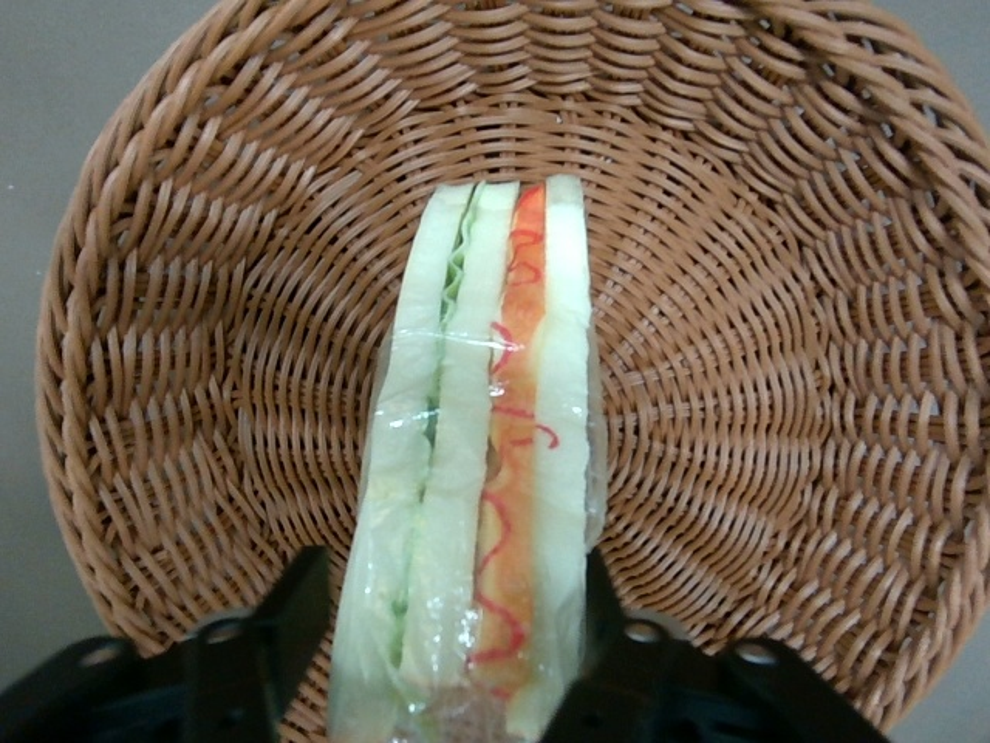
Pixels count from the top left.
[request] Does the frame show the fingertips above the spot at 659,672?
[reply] Yes
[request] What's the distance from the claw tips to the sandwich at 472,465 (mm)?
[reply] About 46 mm
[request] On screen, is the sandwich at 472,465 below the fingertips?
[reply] No
